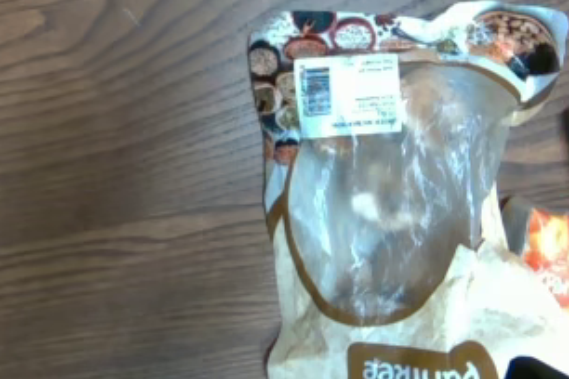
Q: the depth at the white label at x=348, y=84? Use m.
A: Maybe 0.286 m.
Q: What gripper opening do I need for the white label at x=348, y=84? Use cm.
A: I'd put it at 4.7 cm.
